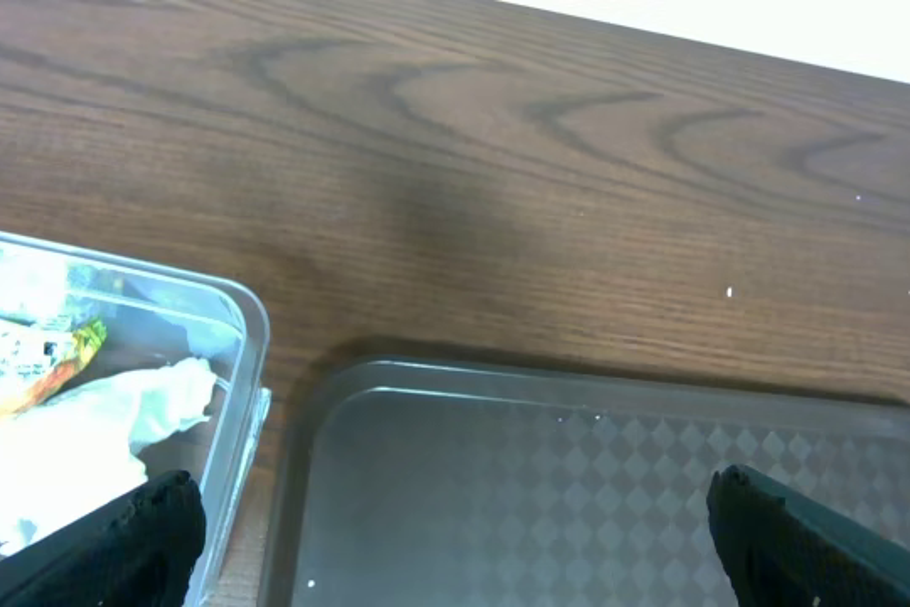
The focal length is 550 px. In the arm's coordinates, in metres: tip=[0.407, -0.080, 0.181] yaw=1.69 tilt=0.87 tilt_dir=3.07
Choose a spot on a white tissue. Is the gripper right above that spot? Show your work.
White tissue: pixel (68, 466)
Going straight down, the gripper lands at: (366, 518)
Gap right in the picture ≈ -0.127 m
Gap up in the picture ≈ 0.018 m
Picture right, in the arm's axes = (cos(yaw), sin(yaw)) = (cos(1.69), sin(1.69)) = (-0.119, 0.993)
Picture up, in the arm's axes = (-sin(yaw), cos(yaw)) = (-0.993, -0.119)
Move = gap right × picture right + gap up × picture up = -0.127 × (-0.119, 0.993) + 0.018 × (-0.993, -0.119) = (-0.003, -0.128) m
Goal = tip + move = (0.407, -0.080) + (-0.003, -0.128) = (0.404, -0.208) m
Distance to move = √((-0.003)² + (-0.128)²) = 0.128 m
Lined up (within 0.02 m)? 0.128 ≥ 0.02, so no
